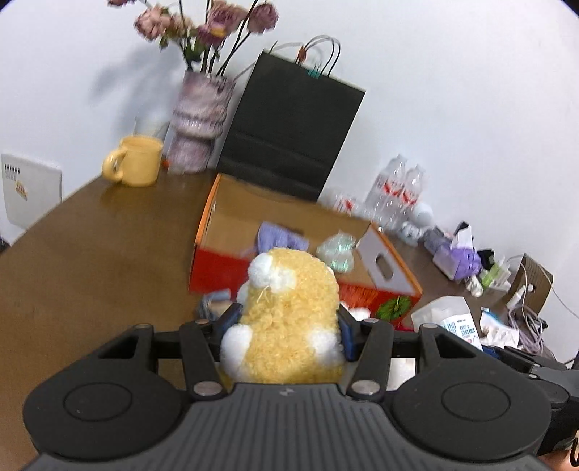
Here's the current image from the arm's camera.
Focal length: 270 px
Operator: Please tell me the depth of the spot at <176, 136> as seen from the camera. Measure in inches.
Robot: 22.9 inches.
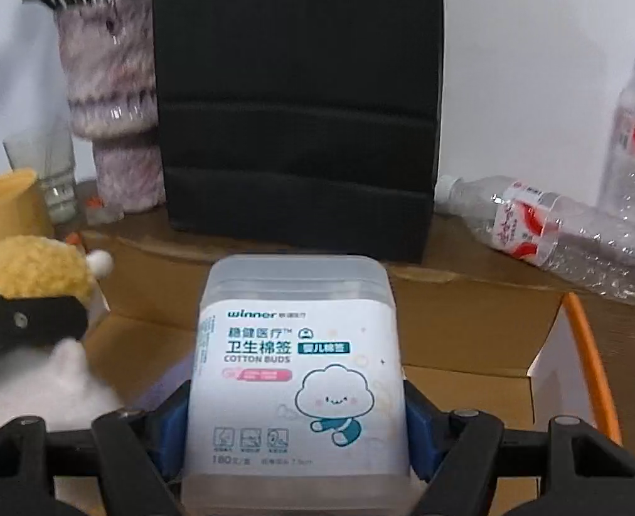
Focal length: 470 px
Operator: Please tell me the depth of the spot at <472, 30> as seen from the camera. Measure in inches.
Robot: 15.6 inches.
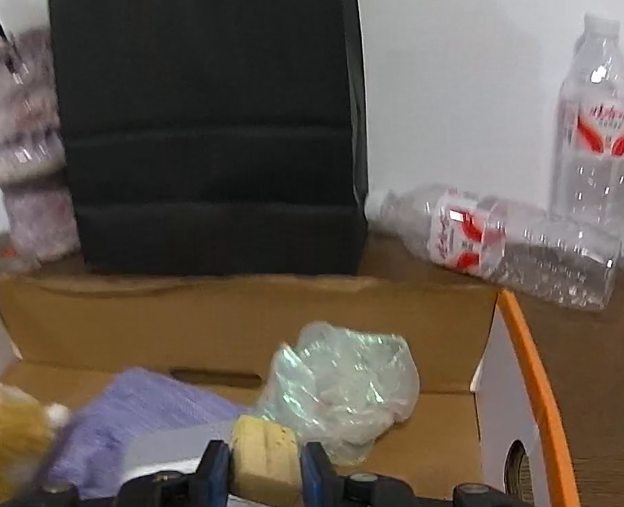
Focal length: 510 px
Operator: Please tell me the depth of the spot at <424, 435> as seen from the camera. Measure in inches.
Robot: 10.0 inches.
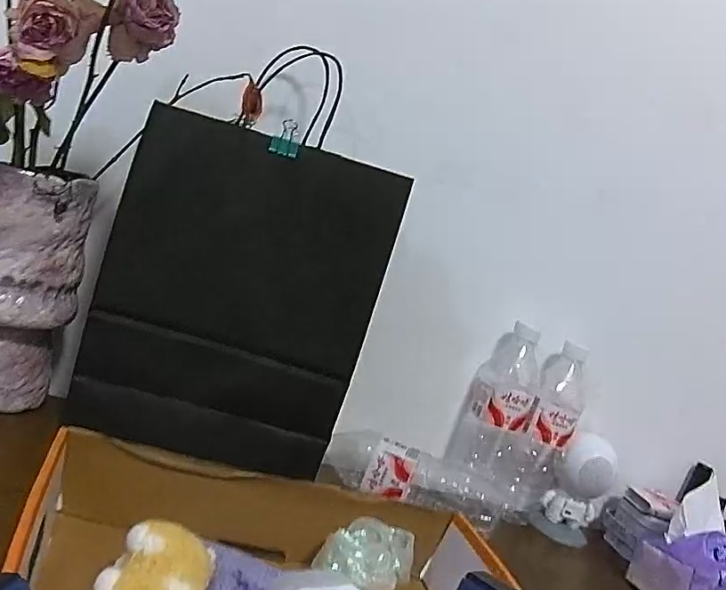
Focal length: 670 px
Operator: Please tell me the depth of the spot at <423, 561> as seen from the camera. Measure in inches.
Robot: 21.4 inches.
